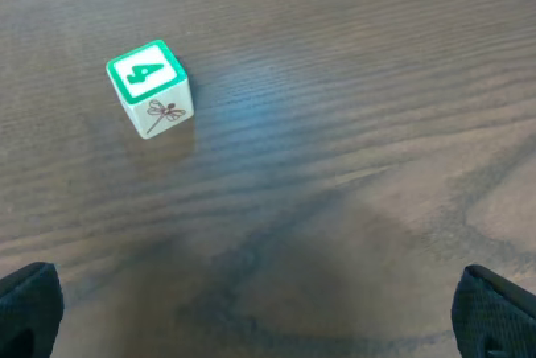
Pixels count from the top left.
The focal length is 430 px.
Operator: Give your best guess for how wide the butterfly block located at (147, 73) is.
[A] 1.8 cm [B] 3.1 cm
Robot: B
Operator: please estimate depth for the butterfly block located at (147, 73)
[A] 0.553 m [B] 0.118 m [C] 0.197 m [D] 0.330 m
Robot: C
